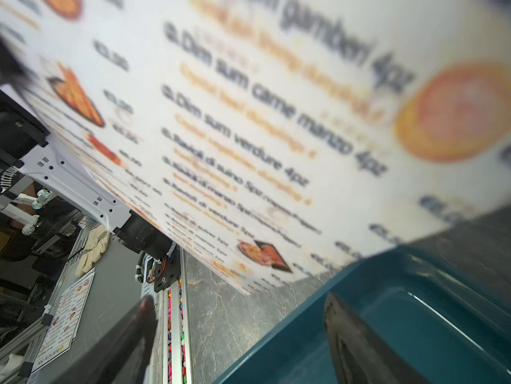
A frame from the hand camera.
Q: Are the gripper fingertips closer than 10 centimeters to the menu near 301,133? Write 1 for yes and 0 for no.
A: 1
